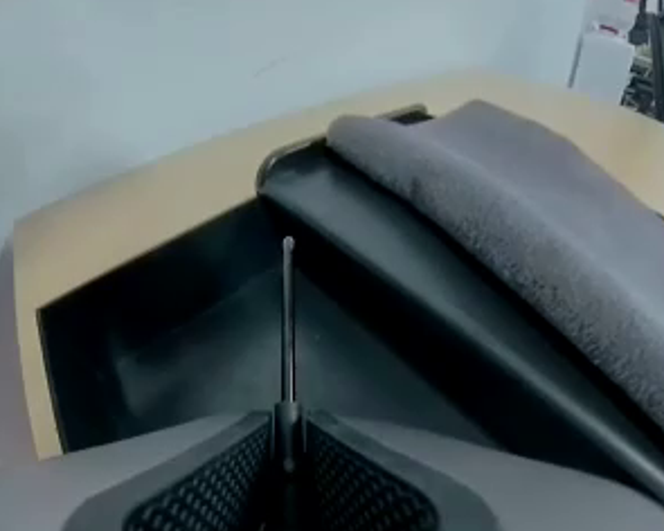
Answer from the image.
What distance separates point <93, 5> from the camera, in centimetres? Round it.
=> It's roughly 24 cm from the lens.
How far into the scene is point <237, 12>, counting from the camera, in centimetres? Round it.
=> Point <237, 12> sits about 35 cm away.
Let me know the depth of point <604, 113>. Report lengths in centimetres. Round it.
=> About 56 cm.
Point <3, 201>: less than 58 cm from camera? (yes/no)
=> yes
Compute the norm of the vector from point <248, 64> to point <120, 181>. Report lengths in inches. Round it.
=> 9 in
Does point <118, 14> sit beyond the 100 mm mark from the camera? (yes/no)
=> yes
